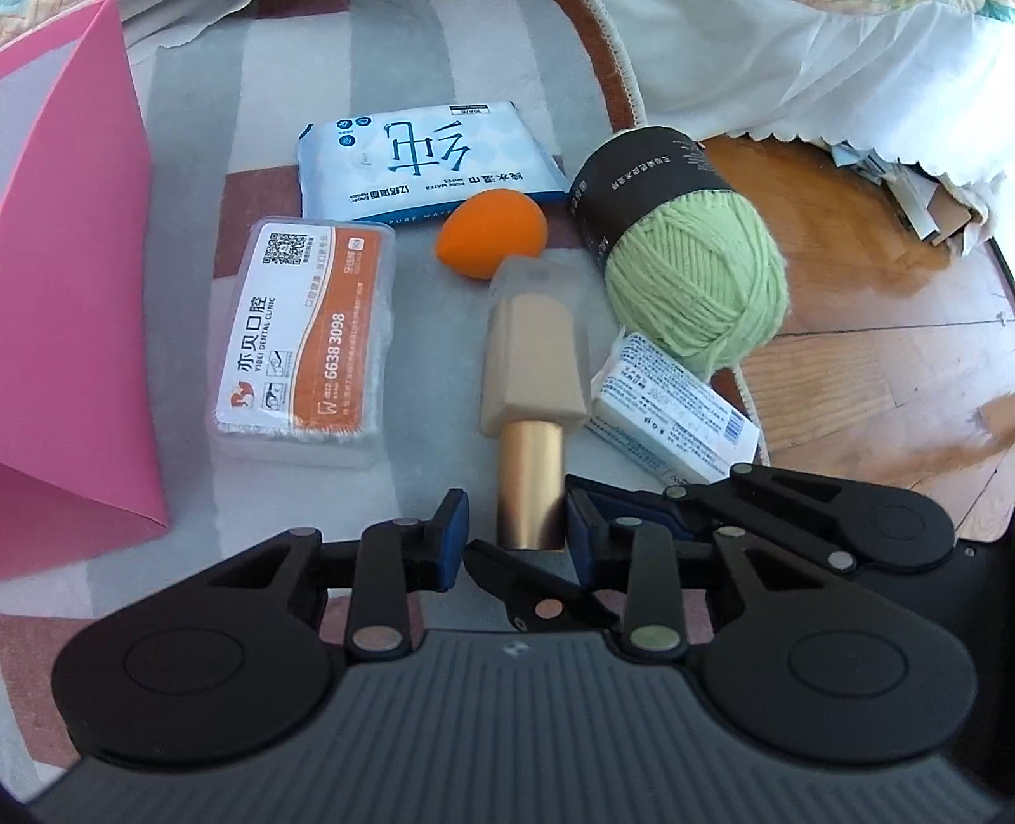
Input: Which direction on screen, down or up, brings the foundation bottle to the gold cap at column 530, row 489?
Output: down
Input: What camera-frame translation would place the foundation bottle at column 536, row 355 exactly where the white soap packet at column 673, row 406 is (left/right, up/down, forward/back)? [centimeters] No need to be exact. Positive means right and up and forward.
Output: 6, -2, 2
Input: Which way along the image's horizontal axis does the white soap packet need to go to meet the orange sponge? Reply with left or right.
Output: left
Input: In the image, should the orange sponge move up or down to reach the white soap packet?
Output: down
